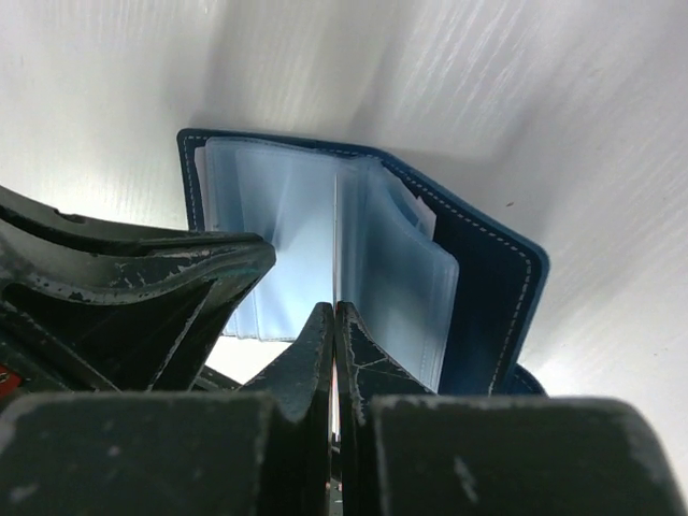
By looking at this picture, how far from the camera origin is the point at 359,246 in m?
0.176

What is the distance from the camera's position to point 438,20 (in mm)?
143

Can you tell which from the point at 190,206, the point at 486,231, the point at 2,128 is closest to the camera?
the point at 486,231

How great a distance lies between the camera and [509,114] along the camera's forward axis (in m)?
0.152

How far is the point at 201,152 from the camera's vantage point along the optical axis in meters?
0.182

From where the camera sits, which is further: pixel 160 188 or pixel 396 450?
pixel 160 188

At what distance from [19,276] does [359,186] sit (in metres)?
0.111

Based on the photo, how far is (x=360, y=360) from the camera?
0.095m

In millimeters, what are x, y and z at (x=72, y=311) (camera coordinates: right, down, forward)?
(-65, 13, 109)

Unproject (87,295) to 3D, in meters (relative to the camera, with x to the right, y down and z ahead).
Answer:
(-0.057, 0.008, 0.102)

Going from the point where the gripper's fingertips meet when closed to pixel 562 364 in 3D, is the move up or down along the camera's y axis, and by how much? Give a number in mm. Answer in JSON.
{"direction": "down", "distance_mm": 29}

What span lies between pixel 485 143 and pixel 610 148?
0.039 metres

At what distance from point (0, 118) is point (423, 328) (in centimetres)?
21.8

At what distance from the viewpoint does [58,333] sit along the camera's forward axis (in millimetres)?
106

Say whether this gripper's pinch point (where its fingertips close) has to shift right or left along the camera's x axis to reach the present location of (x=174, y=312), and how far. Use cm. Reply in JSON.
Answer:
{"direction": "left", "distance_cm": 5.3}

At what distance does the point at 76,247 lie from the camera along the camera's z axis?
0.416 ft

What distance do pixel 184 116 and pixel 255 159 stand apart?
0.036 metres

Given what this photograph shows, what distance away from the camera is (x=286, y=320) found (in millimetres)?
215

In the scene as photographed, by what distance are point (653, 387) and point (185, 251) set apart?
0.194 meters

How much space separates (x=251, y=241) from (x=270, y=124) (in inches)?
1.81

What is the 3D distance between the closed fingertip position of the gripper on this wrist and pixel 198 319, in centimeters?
5.2

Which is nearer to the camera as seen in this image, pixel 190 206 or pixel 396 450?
pixel 396 450

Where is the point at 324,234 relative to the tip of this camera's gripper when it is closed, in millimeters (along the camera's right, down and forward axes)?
(-5, -27, 39)

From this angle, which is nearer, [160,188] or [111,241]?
[111,241]

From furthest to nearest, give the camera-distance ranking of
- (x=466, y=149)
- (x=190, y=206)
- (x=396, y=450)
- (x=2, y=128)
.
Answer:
1. (x=2, y=128)
2. (x=190, y=206)
3. (x=466, y=149)
4. (x=396, y=450)

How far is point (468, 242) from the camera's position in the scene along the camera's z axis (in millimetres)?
134

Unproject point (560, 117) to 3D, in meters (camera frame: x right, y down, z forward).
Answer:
(0.069, -0.045, 0.148)
